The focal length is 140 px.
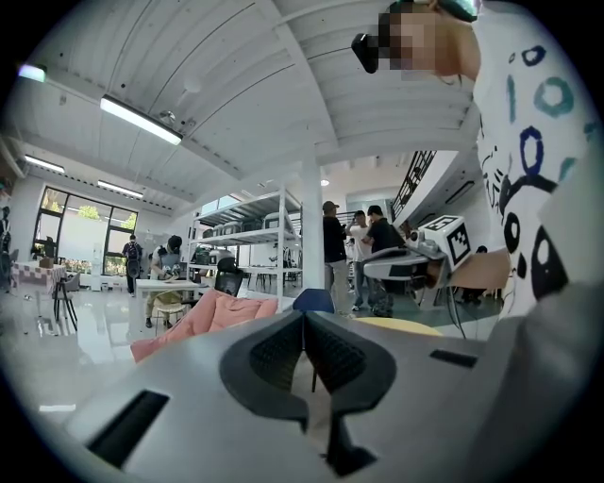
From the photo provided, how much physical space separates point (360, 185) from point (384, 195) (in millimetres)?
1439

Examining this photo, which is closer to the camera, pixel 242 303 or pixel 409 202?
pixel 242 303

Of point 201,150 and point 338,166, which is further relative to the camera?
point 338,166

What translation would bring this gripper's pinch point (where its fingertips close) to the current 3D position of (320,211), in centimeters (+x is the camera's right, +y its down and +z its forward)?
(25.4, -43.4, 175.5)

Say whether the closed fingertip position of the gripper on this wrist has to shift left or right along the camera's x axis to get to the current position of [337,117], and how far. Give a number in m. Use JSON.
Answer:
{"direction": "right", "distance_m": 0.479}

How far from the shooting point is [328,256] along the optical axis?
6.462 ft

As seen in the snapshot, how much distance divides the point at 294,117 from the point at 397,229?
245.04 inches

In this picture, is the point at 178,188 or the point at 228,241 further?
the point at 178,188

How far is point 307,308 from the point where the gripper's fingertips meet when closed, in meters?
1.43

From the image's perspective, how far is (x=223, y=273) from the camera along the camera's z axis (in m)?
1.56

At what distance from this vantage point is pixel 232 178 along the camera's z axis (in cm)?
259.8

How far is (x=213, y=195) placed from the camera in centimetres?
306.6

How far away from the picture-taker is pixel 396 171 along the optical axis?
257.80 inches

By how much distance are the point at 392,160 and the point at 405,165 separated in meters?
1.07

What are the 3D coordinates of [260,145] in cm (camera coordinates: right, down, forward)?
(-65.3, -155.3, 203.4)

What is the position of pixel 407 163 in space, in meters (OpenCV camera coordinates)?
(5.765, -4.159, 6.084)

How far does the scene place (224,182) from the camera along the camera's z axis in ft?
9.53

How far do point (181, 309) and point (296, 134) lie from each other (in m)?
2.89

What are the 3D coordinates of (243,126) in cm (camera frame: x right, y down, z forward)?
(-82.2, -161.7, 162.2)

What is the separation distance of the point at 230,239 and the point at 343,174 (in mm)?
7900

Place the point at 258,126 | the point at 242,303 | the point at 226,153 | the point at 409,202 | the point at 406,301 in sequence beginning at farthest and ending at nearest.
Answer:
the point at 409,202 → the point at 406,301 → the point at 226,153 → the point at 258,126 → the point at 242,303

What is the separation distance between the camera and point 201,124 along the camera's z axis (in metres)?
1.42

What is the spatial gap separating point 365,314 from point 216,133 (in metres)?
3.63

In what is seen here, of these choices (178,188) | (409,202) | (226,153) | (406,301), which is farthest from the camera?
(409,202)

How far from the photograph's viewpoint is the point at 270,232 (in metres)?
1.50

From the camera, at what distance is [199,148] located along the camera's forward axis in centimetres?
180.4

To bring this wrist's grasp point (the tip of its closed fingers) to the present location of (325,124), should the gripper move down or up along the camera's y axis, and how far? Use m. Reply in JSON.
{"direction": "up", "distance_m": 1.491}
